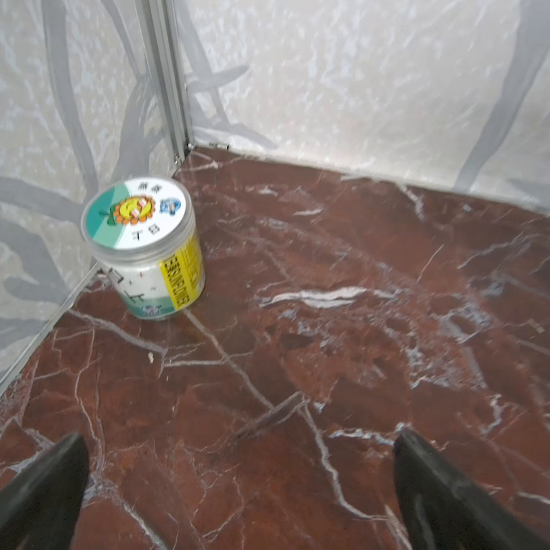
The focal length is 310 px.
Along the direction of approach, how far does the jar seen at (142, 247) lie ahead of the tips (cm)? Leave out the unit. 14
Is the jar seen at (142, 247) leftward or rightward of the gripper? left
